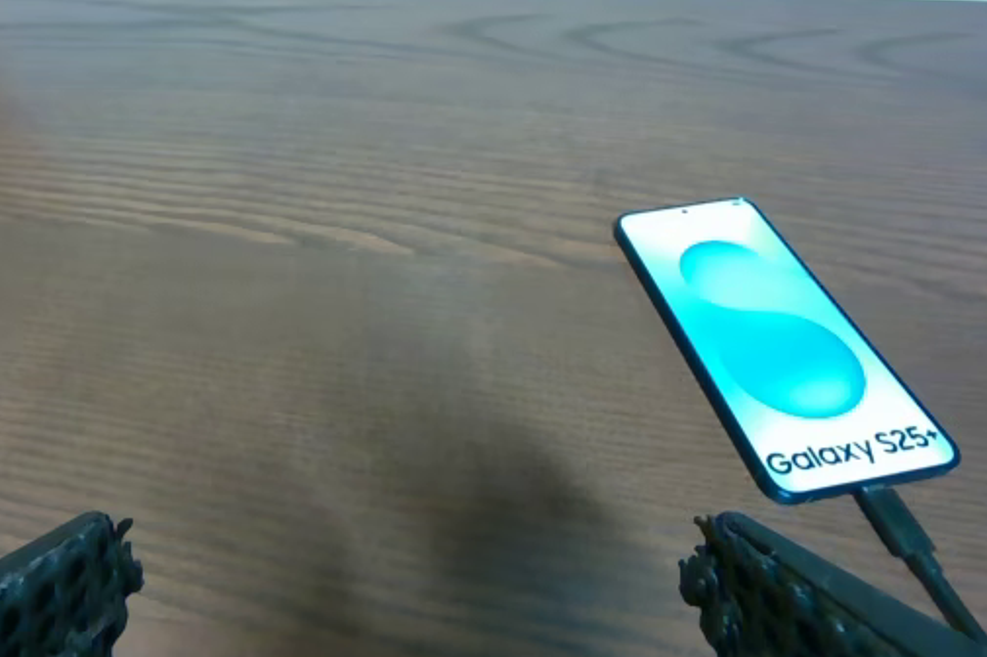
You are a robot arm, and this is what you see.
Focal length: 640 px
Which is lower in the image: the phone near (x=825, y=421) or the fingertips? the fingertips
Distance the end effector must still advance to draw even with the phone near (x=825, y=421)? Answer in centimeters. 12.9 centimeters
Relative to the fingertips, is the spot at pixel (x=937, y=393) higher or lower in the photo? higher
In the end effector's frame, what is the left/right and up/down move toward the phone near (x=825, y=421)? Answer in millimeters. right 161 millimeters and down 65 millimeters
